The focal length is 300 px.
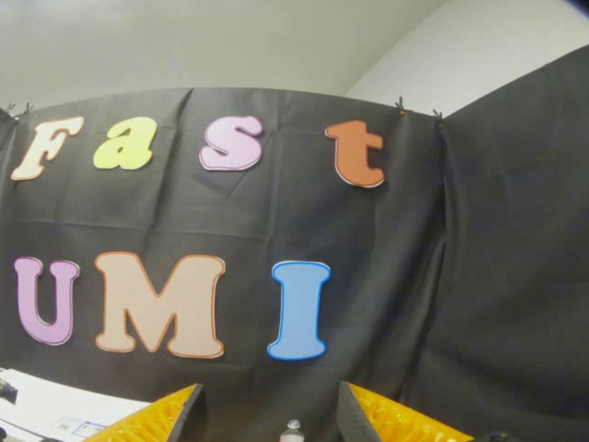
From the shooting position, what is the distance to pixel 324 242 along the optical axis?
0.852 m

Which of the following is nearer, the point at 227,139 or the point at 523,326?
the point at 523,326

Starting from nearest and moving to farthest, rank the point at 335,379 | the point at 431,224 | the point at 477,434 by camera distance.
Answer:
the point at 477,434
the point at 335,379
the point at 431,224

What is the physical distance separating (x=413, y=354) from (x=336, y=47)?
2157 mm

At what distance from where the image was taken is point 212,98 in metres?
0.974

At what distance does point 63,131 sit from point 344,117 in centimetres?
105.1

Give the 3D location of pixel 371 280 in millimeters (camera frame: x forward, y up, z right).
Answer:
(832, -194, 230)

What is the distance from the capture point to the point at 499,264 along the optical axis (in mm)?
637

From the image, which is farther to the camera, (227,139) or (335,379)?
(227,139)

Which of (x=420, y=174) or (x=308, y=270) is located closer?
(x=308, y=270)

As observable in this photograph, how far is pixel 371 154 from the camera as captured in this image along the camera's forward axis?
97.5 centimetres

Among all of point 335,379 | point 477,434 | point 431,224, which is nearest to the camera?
point 477,434

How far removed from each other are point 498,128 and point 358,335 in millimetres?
838

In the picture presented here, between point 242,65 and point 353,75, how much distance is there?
0.848 meters

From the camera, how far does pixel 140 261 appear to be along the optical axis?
74.1 centimetres

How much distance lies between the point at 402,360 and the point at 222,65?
7.569ft

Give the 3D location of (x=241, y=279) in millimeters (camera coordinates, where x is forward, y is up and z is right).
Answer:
(778, -177, -142)

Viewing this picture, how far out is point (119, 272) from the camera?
28.18 inches

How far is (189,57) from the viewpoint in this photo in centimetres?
177.4

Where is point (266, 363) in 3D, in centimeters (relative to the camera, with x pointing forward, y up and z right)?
(71.5, -43.4, -7.1)

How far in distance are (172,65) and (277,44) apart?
2.535 feet

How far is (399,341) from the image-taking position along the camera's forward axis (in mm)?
793

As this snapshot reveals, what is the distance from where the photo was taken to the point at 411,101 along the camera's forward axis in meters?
1.370
